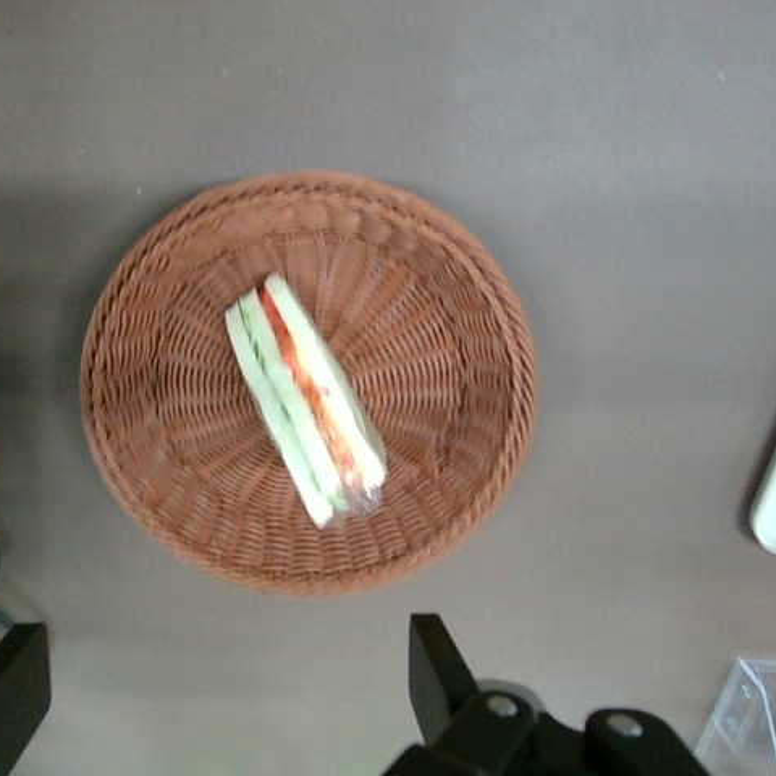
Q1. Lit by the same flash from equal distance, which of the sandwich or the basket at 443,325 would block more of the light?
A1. the basket

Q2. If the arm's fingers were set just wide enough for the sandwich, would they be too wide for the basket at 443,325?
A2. no

